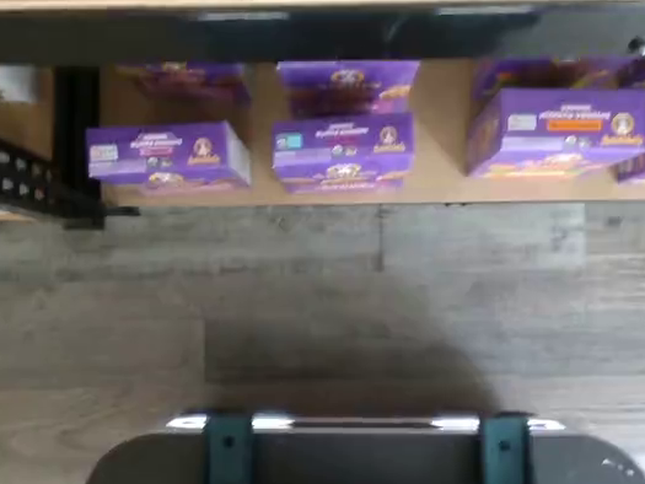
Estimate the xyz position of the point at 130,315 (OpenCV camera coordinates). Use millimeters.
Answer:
(-262, 100, 1008)

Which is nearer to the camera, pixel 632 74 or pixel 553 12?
pixel 553 12

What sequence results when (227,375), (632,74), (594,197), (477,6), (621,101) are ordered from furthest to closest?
(227,375) → (594,197) → (632,74) → (621,101) → (477,6)

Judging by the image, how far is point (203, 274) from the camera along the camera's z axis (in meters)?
1.007

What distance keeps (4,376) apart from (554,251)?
2.506 feet

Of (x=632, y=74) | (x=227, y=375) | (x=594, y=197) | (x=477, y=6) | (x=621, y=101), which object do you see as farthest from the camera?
(x=227, y=375)

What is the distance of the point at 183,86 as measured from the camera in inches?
34.19

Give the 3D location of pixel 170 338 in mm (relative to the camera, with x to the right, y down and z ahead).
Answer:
(-208, 131, 1004)

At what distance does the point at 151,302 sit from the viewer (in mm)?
1008

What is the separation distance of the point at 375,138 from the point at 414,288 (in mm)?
323

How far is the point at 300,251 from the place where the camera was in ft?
3.291

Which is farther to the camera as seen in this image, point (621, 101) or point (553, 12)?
point (621, 101)

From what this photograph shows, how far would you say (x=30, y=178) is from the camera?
0.760 meters

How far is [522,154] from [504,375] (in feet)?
1.169

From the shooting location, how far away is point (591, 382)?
974 mm

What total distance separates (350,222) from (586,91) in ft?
1.226

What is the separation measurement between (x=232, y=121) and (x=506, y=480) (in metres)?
0.546

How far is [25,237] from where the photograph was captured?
1.022m

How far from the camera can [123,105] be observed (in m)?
0.950

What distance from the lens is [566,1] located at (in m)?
0.286

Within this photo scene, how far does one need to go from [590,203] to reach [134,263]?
2.020 ft

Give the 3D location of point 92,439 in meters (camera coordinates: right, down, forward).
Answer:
(-0.313, 0.268, 1.001)

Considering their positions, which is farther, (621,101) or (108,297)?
(108,297)
